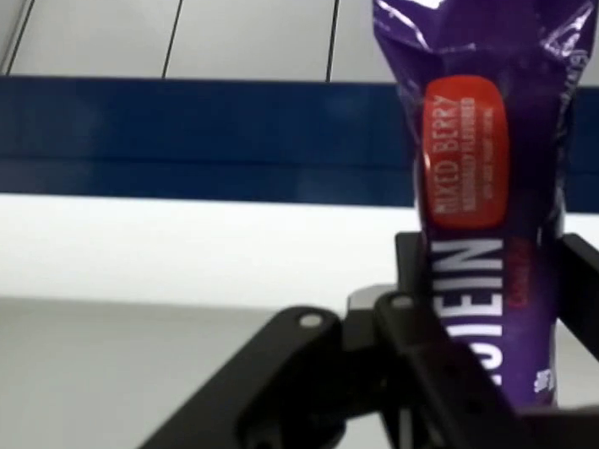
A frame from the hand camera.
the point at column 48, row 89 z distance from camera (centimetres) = 36.4
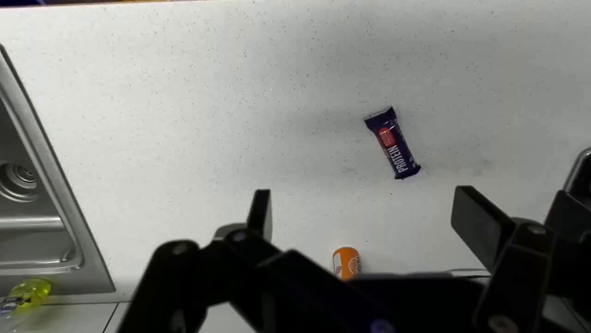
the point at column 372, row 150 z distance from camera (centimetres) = 58.5
